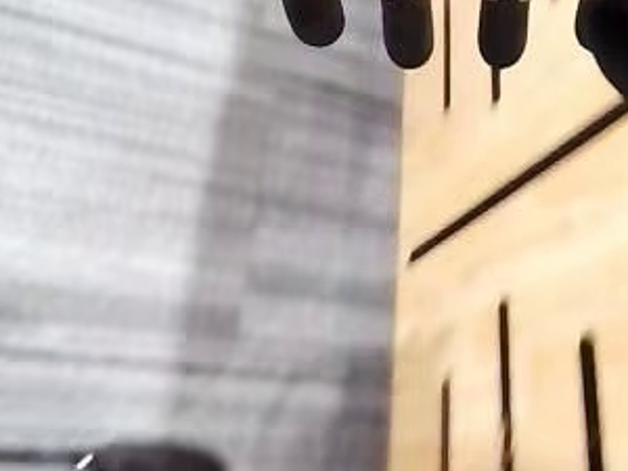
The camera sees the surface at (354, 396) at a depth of 0.707 metres.
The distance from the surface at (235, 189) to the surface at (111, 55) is 0.200 metres.
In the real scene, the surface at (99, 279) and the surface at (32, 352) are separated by 0.083 metres, point to point.
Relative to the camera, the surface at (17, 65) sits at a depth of 0.741 metres.
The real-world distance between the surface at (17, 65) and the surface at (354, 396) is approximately 0.490 metres.
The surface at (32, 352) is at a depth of 0.649 metres.
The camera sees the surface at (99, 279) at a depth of 0.683 metres.
